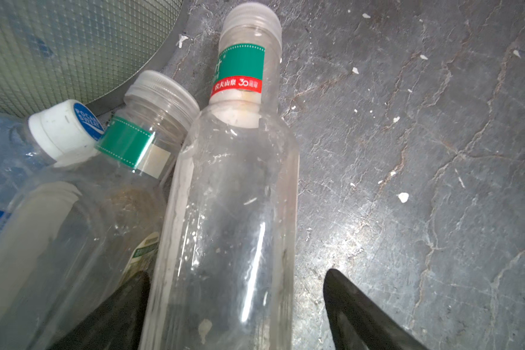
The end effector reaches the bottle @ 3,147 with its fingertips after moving 11.0cm to the left, 5.4cm up and 2.9cm forward.
